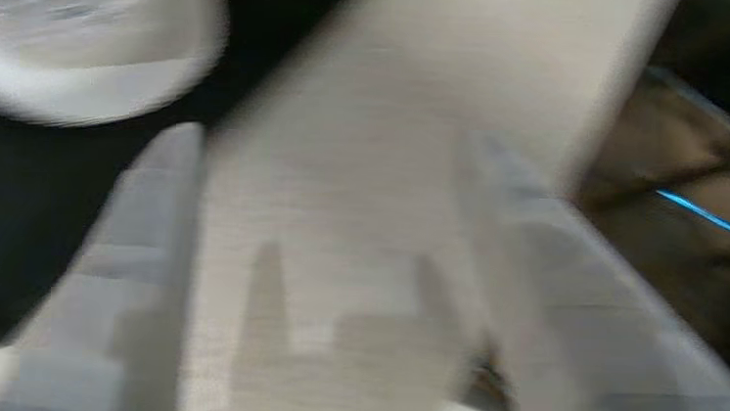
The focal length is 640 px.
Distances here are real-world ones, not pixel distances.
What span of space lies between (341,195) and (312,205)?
0.60 inches

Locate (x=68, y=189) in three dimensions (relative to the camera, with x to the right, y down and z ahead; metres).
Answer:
(-0.107, -0.006, 0.217)

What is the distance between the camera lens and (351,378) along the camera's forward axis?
0.25 m

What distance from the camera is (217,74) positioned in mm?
264

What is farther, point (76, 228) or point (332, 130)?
point (332, 130)

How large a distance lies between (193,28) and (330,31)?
7.5cm

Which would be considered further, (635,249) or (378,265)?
(635,249)

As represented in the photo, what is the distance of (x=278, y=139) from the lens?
27.3cm

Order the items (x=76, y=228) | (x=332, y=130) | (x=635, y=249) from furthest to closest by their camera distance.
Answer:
1. (x=635, y=249)
2. (x=332, y=130)
3. (x=76, y=228)

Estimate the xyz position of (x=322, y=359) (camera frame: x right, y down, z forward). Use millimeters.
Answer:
(-17, 60, 251)

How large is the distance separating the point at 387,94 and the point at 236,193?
98mm

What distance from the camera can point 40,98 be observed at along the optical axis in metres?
0.21

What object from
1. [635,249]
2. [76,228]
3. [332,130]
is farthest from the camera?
[635,249]

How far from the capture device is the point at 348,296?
0.27 metres

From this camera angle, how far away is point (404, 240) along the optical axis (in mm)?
289

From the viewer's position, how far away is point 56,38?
224mm

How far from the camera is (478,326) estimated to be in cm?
29.2

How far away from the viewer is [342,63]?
303mm

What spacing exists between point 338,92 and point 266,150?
1.97 inches

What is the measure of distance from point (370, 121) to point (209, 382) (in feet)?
0.46

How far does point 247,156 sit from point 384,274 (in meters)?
0.08

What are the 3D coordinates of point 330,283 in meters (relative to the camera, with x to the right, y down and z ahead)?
(-0.015, 0.032, 0.264)

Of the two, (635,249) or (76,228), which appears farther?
(635,249)
